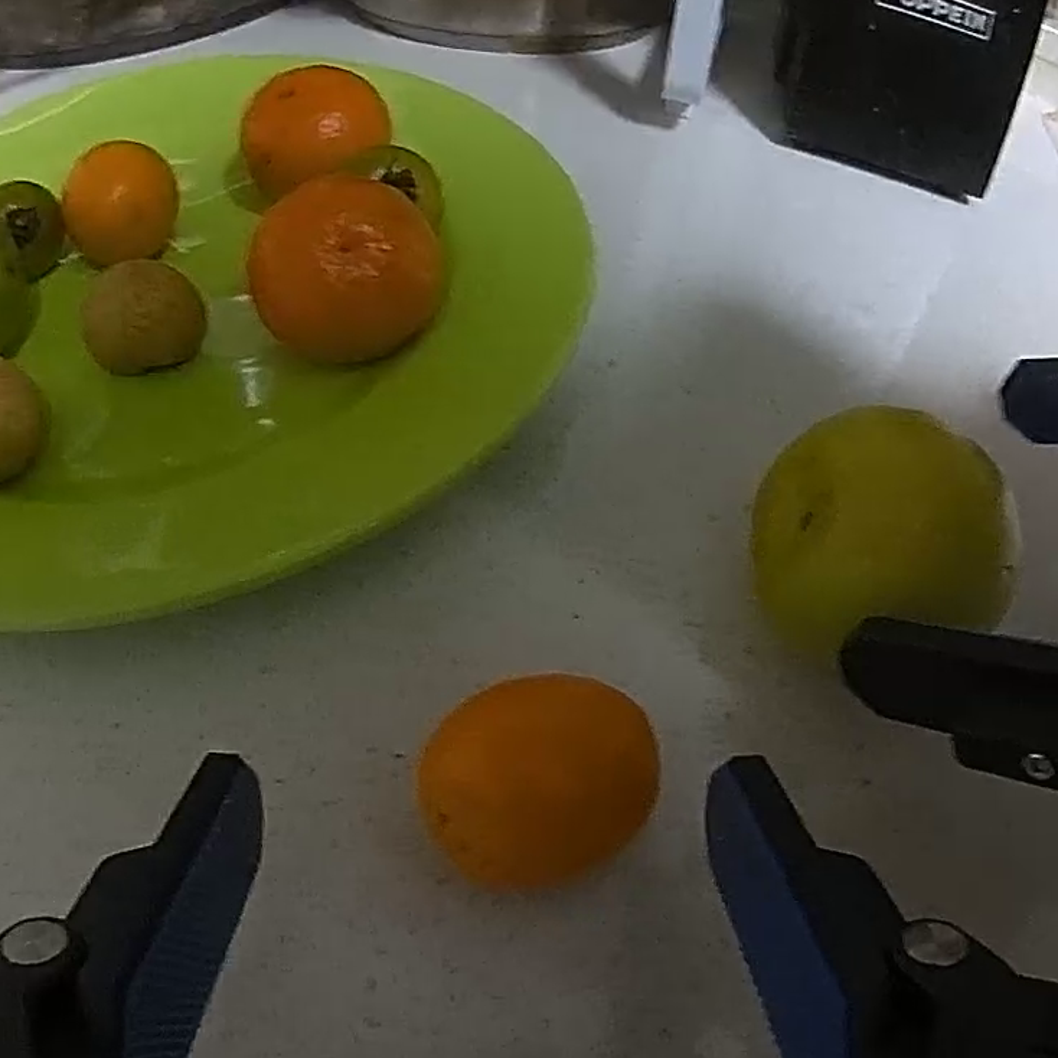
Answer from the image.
the orange at 536,777_width = 36mm
the green plate at 208,479 → the orange at 536,777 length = 89mm
nearest pick (the orange at 536,777, the green plate) = the orange
